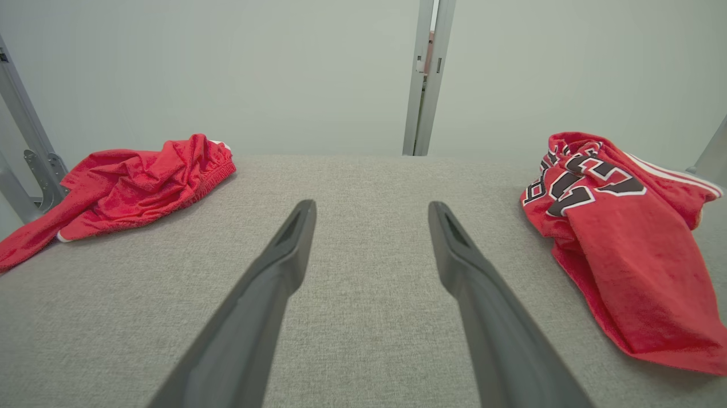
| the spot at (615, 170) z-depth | 0.248 m |
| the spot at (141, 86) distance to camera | 0.654 m |
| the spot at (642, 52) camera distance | 0.684 m |
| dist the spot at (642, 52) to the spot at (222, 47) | 1.067 m |
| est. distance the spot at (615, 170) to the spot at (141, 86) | 0.914 m |
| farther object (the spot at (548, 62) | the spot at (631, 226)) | the spot at (548, 62) |
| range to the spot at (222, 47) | 0.625 m |
